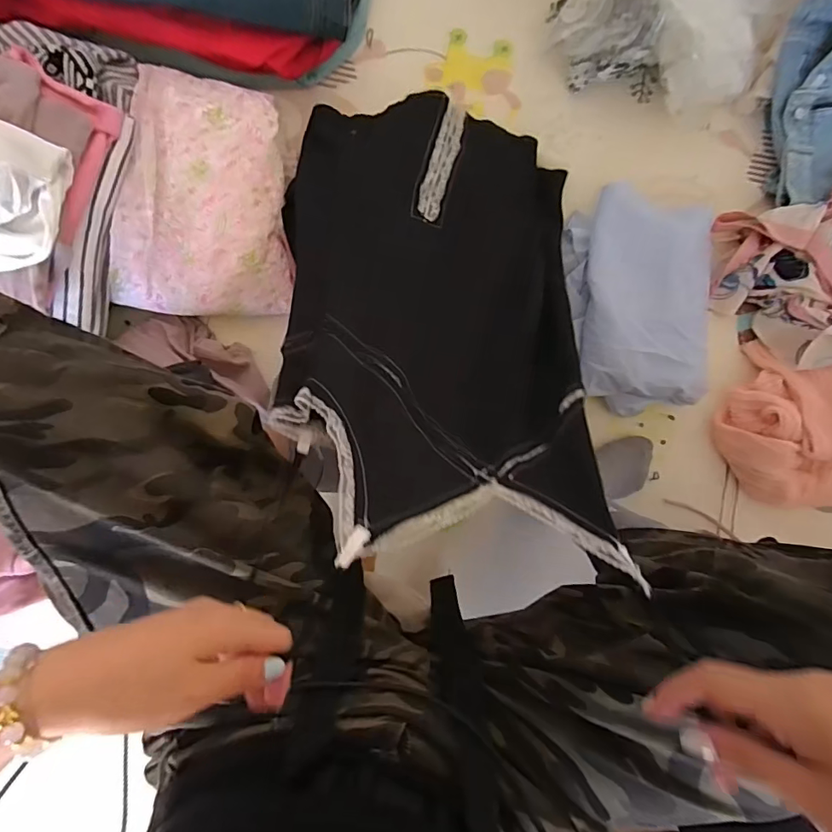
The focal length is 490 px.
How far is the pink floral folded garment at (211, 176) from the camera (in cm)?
64.8
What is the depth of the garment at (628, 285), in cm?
69.2
